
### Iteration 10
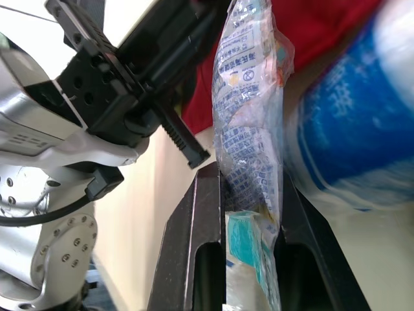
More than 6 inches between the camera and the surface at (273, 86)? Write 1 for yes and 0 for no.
0
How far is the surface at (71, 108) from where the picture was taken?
4.7 inches.
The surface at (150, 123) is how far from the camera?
5.4 inches.
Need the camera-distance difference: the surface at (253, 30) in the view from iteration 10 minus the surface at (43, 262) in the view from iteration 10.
-4.0 inches.

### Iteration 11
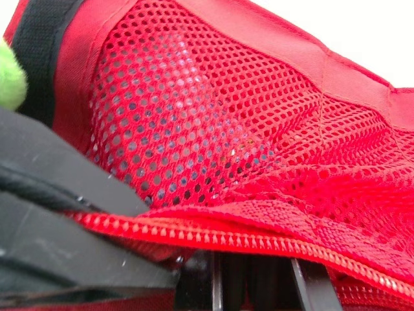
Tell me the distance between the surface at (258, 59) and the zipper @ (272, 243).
3.5 inches.
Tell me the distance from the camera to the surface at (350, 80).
5.5 inches.
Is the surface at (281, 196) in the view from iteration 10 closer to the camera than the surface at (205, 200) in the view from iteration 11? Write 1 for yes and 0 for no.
1
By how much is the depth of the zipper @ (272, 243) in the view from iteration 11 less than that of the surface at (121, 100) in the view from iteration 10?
2.3 inches.
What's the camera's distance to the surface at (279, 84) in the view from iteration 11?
4.6 inches.
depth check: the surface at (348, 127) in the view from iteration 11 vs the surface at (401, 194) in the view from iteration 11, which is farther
The surface at (348, 127) in the view from iteration 11.
